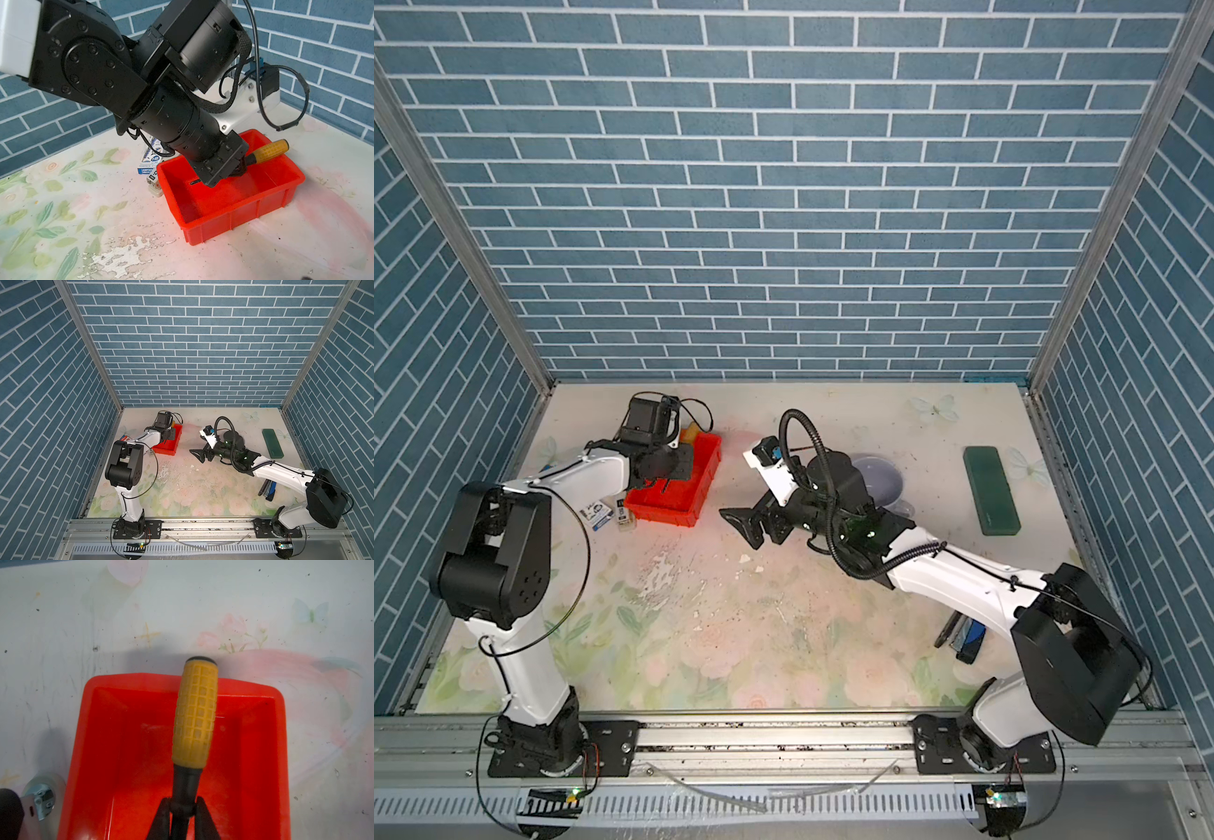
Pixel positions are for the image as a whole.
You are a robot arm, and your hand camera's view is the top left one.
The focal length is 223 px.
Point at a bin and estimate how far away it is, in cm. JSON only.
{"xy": [237, 209], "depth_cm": 31.5}
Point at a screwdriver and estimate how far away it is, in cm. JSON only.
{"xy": [270, 151], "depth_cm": 34.5}
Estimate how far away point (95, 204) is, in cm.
42.2
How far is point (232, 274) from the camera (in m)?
0.31
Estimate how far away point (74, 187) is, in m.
0.46
